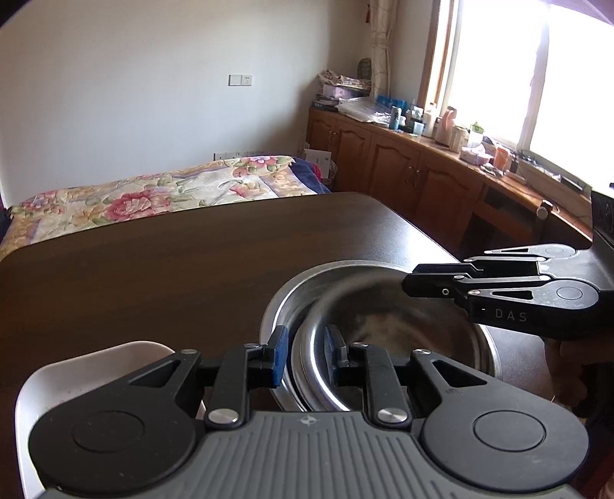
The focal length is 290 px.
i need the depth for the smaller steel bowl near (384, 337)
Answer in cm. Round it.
21 cm
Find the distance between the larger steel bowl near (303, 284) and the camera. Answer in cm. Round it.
19 cm
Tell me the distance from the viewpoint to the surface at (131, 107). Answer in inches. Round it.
55 in
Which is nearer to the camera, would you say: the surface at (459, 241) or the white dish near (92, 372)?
The white dish near (92, 372)
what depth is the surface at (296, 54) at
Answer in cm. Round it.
171 cm
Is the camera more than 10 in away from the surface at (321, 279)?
Nope
